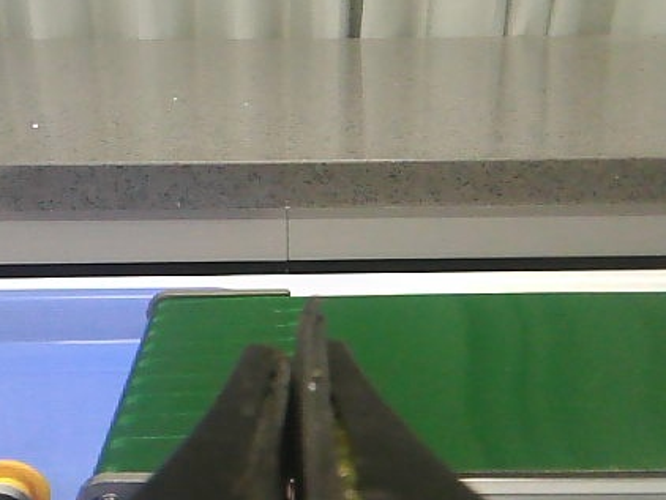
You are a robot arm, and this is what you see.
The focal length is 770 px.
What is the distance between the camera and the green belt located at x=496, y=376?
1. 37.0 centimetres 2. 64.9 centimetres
1.
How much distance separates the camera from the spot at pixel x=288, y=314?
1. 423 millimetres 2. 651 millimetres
1.
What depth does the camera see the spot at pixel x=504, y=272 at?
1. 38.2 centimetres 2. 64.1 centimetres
2.
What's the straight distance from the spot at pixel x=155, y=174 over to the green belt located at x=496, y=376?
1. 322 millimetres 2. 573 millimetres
1.
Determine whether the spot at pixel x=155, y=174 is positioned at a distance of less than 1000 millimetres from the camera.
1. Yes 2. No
1.
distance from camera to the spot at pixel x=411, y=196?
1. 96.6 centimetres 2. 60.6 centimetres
2.
